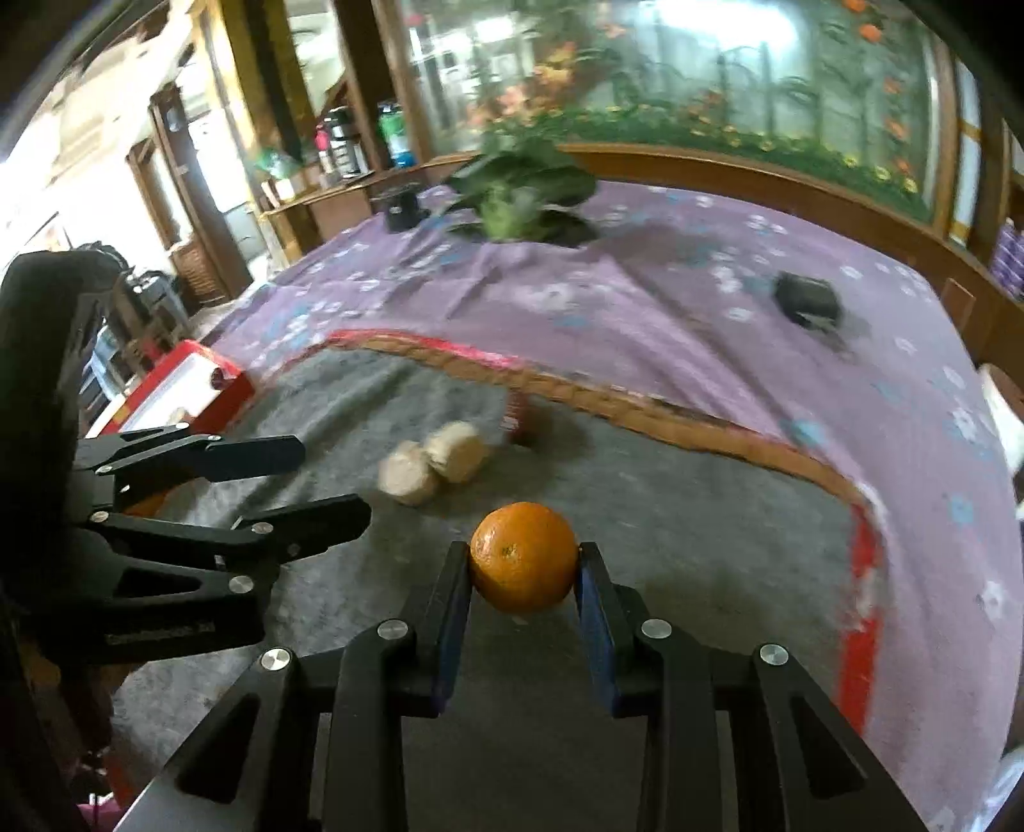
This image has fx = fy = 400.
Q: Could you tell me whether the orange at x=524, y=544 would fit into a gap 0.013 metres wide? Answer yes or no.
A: no
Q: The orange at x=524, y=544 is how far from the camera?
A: That's 10.6 centimetres.
